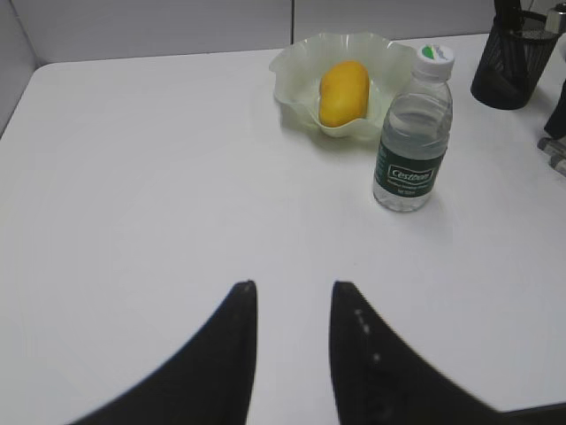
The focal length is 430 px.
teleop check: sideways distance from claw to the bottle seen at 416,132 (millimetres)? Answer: 113 right
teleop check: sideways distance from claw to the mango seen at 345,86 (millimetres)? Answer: 70 right
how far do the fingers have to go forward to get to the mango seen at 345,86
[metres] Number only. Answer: 0.442
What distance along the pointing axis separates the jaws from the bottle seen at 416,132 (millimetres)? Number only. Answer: 283
